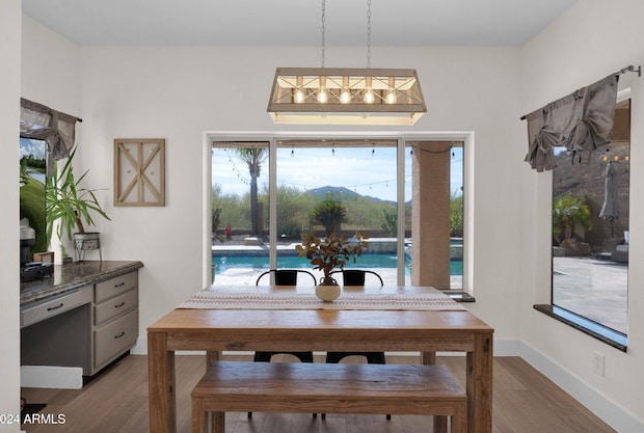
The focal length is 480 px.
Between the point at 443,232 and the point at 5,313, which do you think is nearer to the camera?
the point at 5,313

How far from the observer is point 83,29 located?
4.09 metres

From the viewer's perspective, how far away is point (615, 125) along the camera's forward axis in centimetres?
323

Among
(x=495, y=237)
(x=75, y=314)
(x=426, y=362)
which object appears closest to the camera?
(x=426, y=362)

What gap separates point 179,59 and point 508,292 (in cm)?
379

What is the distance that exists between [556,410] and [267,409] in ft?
7.00

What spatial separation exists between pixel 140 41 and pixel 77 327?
2.54m

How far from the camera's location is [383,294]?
324 centimetres

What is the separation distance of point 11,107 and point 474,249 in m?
3.78

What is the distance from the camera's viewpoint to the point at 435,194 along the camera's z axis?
4708 millimetres

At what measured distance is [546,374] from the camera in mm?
3953

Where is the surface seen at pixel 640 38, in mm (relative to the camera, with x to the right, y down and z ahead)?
(1882, -1050, 2852)

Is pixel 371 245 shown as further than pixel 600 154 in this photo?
Yes

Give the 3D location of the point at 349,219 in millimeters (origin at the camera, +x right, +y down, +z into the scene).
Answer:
(271, 31, 4753)

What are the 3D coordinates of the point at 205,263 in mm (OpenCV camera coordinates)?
(-1117, 447, 4624)

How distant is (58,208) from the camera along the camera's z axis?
4.10 metres

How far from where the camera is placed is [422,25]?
3991 mm

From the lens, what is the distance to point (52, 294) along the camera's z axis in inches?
126

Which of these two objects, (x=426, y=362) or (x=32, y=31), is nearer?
(x=426, y=362)

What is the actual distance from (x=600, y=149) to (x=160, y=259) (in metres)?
3.79

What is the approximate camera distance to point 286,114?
10.8ft

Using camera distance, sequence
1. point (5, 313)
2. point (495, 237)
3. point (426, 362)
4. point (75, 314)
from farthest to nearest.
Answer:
point (495, 237), point (75, 314), point (426, 362), point (5, 313)

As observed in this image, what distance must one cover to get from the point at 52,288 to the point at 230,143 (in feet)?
6.93
